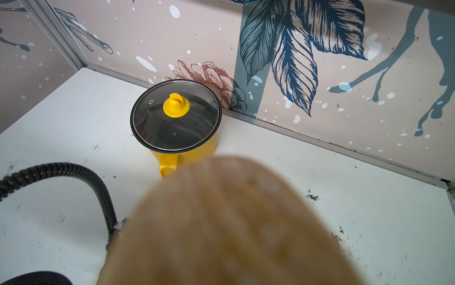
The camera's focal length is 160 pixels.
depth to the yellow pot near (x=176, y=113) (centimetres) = 29.5
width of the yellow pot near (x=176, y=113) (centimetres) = 16.6
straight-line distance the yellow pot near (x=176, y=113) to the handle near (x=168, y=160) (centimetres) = 8.2
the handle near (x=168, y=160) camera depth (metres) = 0.272
